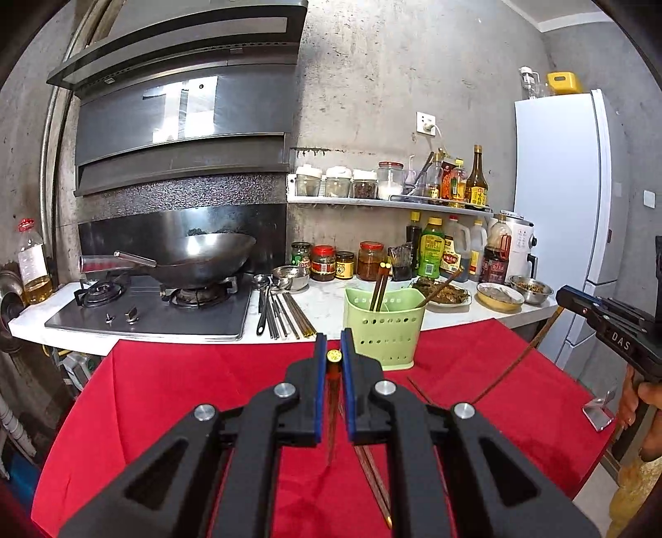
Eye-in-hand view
Operator: Of the two, the spot at pixel [465, 353] and the spot at pixel [279, 191], which is closest to the camera?
Robot: The spot at pixel [465, 353].
Operator: Which one is farther, camera-wise: the spot at pixel [497, 363] or the spot at pixel [417, 237]?
Robot: The spot at pixel [417, 237].
Operator: For this photo, is the spot at pixel [458, 323] or the spot at pixel [413, 231] closer to the camera?
Robot: The spot at pixel [458, 323].
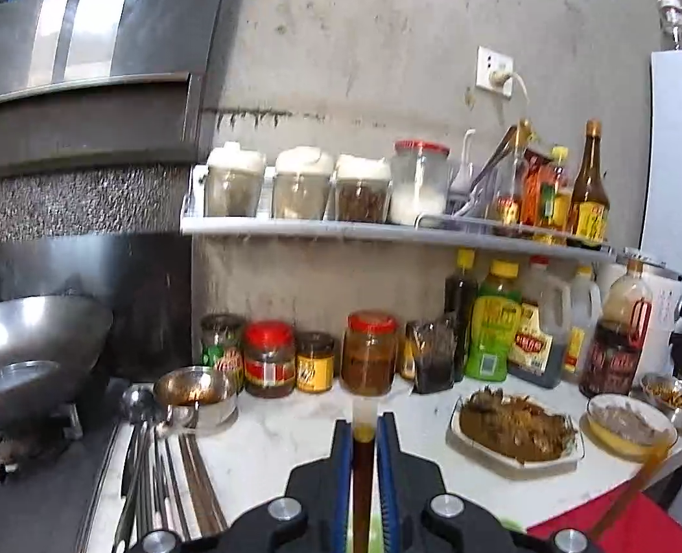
Operator: Of the two, the spot at pixel [261, 340] and the spot at pixel [103, 483], which is closest to the camera?
Robot: The spot at pixel [103, 483].
Operator: Which one is farther, camera-wise: the spot at pixel [61, 180] or the spot at pixel [592, 175]?
Robot: The spot at pixel [592, 175].
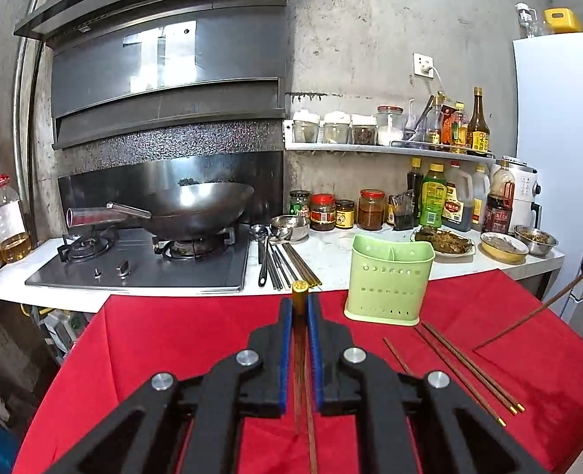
Operator: Of the two, the spot at pixel [100, 225] and the spot at pixel [276, 404], which is closest to the camera?
Robot: The spot at pixel [276, 404].
Operator: Which one is farther, camera-wise: the spot at pixel [497, 175] or the spot at pixel [410, 390]?
Robot: The spot at pixel [497, 175].
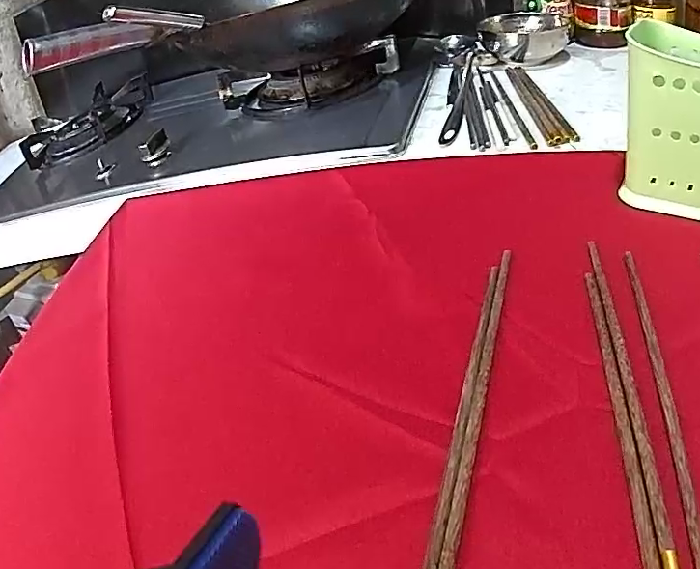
Operator: Of the two, the spot at pixel [125, 288] and the spot at pixel [505, 250], which is closest to the camera?
Robot: The spot at pixel [505, 250].
Operator: Which one is farther, camera-wise: the spot at pixel [252, 290] or the spot at pixel [109, 274]?
Robot: The spot at pixel [109, 274].
